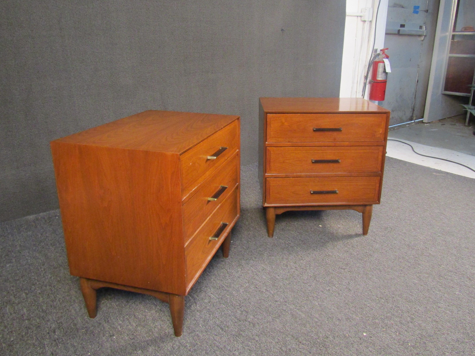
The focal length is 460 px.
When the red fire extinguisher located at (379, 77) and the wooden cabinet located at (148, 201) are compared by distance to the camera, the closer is the wooden cabinet.
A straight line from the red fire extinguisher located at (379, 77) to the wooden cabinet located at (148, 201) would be 2.37m long.
